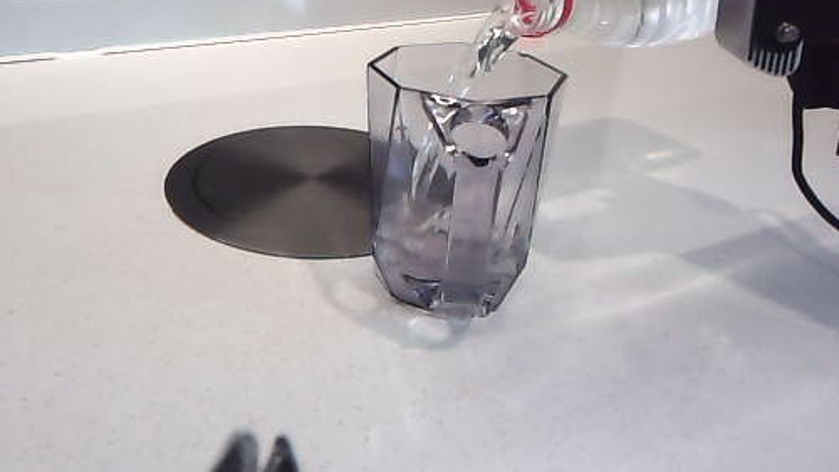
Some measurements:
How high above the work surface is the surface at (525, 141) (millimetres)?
about 86 mm
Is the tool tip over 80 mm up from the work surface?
yes
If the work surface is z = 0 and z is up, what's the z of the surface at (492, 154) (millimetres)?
about 81 mm
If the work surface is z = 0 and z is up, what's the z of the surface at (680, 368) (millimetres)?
about 0 mm
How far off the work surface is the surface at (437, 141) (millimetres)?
about 84 mm
